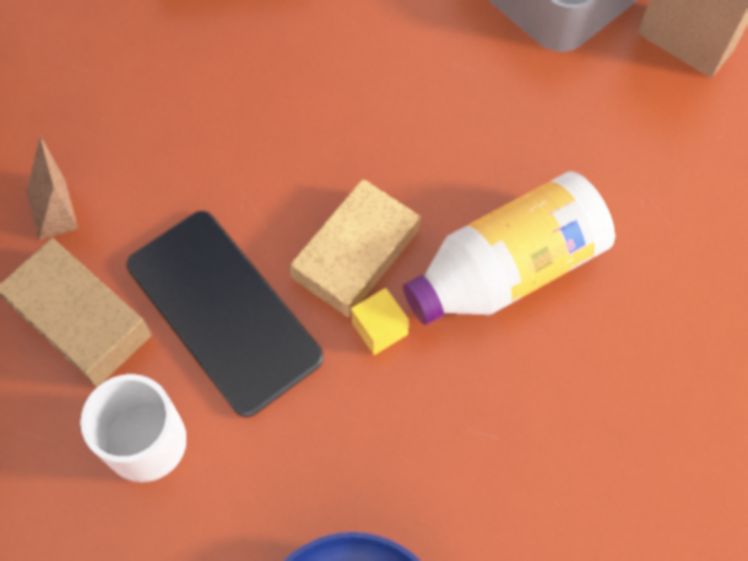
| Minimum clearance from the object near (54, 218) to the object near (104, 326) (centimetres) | 1.7 |
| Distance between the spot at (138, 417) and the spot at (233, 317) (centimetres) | 8.8 |
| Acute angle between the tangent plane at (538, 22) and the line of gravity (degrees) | 0 |
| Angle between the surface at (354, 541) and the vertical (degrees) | 27 |
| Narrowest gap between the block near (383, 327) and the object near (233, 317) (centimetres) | 2.7 |
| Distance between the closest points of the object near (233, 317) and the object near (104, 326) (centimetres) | 1.3 |
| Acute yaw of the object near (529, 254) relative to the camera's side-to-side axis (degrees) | 30 |
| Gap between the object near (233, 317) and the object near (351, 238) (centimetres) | 1.6 |
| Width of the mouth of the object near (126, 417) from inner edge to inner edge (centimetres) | 4.7 |
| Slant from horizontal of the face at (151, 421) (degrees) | 0 |
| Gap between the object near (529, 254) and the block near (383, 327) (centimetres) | 0.8 |
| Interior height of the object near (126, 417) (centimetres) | 4.9 |
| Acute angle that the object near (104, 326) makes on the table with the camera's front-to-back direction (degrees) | 48 |
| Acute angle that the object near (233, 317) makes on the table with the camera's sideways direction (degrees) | 52 |
